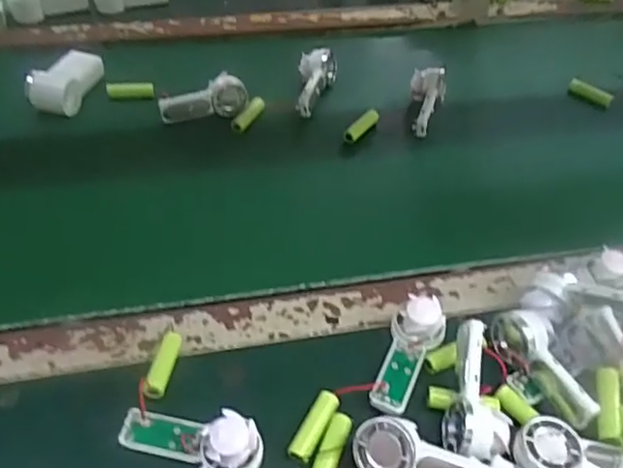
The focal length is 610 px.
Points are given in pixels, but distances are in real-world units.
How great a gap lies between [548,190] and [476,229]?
78 millimetres

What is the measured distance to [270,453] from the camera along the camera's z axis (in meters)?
0.411

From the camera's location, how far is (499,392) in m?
0.444

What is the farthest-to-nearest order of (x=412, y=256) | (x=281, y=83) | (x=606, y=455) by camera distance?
(x=281, y=83)
(x=412, y=256)
(x=606, y=455)

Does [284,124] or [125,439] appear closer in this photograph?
[125,439]

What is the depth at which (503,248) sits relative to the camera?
0.602 metres

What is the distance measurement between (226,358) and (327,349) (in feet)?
0.254

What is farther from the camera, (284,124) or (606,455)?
(284,124)

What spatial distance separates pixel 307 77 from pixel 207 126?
12.3cm

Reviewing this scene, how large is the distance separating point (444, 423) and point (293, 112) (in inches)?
14.89

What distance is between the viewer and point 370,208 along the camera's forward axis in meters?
0.639

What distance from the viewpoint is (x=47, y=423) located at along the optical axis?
418 millimetres

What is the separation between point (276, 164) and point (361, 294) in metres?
0.205

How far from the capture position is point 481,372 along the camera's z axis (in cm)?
42.1

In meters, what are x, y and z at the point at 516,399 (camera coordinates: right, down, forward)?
(0.146, 0.118, 0.438)

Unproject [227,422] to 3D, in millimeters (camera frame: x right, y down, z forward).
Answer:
(-54, 120, 392)

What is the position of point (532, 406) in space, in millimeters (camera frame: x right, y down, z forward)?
(158, 124, 442)

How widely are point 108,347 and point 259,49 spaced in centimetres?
43.2

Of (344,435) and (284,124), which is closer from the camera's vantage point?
(344,435)

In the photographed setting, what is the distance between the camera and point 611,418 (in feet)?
1.349

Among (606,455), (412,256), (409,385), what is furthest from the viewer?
(412,256)

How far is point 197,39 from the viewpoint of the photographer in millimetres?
759

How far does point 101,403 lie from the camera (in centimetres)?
42.8
